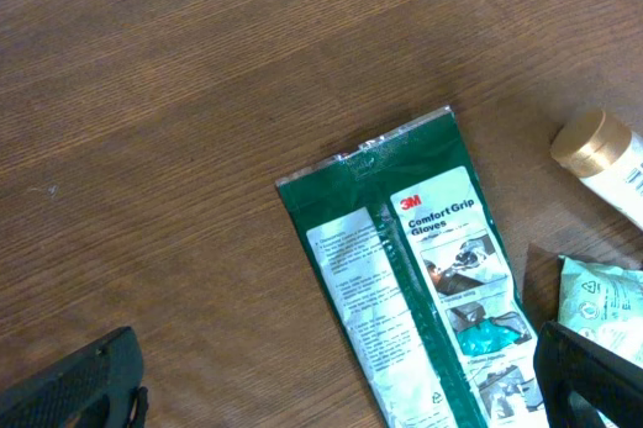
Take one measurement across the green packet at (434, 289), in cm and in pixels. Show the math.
True size ≈ 13.2 cm
Endpoints: (341, 325), (506, 262)
Apparent size = √((506 - 341)² + (325 - 262)²) = 177 px
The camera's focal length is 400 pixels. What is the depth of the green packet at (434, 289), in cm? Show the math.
Depth = focal length × true size / apparent size = 400 × 13.2 / 177 = 29.8 cm
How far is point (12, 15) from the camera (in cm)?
30.1
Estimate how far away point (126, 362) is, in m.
0.089
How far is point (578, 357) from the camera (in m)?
0.079
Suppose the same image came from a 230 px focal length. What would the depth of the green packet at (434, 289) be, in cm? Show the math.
Depth = focal length × true size / apparent size = 230 × 13.2 / 177 = 17.2 cm
